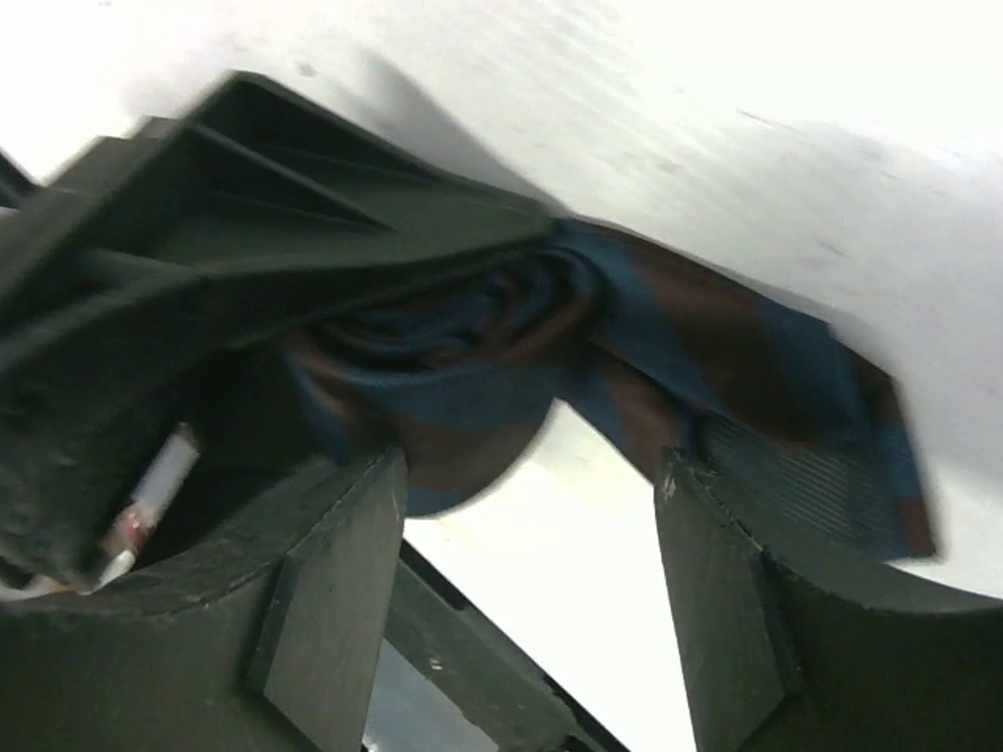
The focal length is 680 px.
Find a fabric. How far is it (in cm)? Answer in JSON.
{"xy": [608, 328], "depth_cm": 17.2}
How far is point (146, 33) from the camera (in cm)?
24.4
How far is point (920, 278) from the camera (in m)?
0.127
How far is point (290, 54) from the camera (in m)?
0.202
